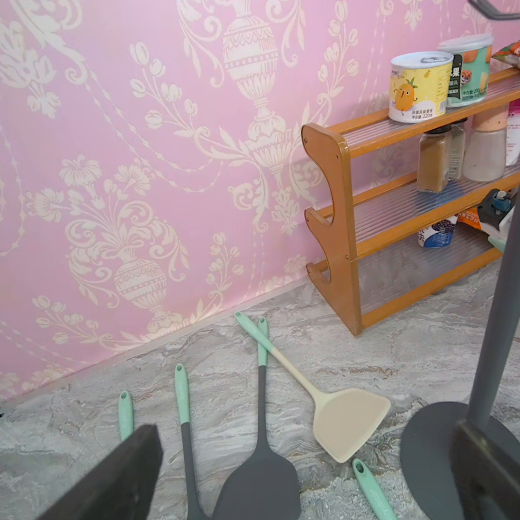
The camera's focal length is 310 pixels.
If the end effector wanted to touch the grey spatula at (198, 519), how should it shift along each of its own axes?
12.1 cm left, then 31.7 cm down, then 13.0 cm forward
